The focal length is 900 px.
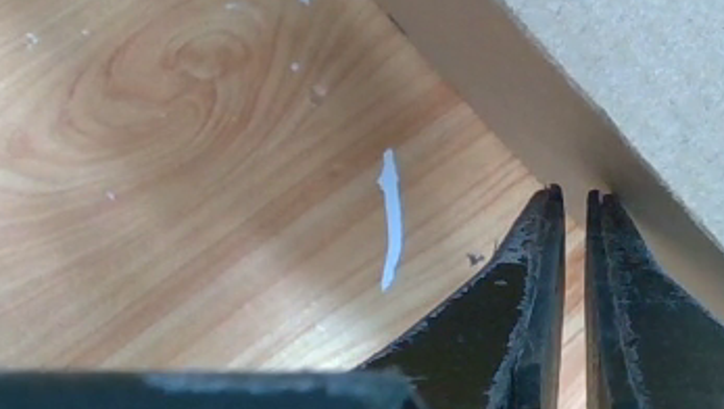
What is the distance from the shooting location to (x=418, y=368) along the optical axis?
82mm

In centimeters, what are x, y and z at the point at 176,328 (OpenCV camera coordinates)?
(-3.8, 2.6, 21.2)

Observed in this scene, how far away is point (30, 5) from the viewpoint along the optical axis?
199 millimetres

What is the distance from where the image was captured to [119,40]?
0.672 feet

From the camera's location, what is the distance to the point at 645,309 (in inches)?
3.66

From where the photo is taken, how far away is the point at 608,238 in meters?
0.117

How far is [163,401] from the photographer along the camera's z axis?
0.123ft

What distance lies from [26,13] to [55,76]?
0.53 inches

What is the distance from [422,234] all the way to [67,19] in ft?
0.303

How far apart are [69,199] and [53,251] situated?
11mm

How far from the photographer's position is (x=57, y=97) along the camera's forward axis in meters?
0.202

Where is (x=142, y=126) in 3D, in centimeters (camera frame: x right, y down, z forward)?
(-4.5, -1.7, 20.7)

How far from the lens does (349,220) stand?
0.224 metres

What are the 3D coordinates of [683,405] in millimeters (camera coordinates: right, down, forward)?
(25, 16, 68)

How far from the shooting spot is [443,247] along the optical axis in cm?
23.2
